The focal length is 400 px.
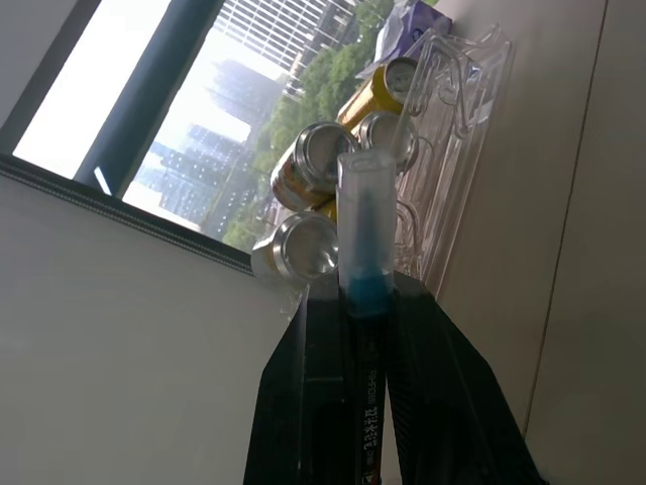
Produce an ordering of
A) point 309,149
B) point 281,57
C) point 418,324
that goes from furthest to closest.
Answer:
point 281,57
point 309,149
point 418,324

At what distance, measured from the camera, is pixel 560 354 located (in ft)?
0.653

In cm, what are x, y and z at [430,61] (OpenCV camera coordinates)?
(9.2, -16.1, 34.0)

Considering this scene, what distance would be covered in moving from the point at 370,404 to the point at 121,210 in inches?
26.47

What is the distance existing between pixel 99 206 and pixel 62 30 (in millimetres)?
327

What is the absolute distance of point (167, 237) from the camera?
65.3 cm

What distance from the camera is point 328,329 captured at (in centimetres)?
7.2

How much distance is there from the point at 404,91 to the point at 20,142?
2.114 ft

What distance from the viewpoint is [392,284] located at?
0.267 feet

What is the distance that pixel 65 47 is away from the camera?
690 millimetres

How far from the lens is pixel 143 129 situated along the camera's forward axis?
757 mm

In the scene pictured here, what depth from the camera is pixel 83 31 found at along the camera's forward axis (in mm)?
706

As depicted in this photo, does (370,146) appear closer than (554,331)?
No

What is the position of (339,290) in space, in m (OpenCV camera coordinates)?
(0.003, 0.009, 0.083)

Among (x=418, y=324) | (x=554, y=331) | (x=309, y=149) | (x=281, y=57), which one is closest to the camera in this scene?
(x=418, y=324)

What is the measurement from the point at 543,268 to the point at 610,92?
0.115 metres

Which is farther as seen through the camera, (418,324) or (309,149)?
(309,149)

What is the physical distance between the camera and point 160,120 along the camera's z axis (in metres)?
0.789

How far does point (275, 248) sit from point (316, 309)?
224 mm

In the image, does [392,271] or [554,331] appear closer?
[392,271]

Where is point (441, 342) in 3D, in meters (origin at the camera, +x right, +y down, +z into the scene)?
(0.020, 0.016, 0.069)

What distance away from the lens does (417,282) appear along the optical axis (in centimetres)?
8.3

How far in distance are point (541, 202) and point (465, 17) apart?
312mm
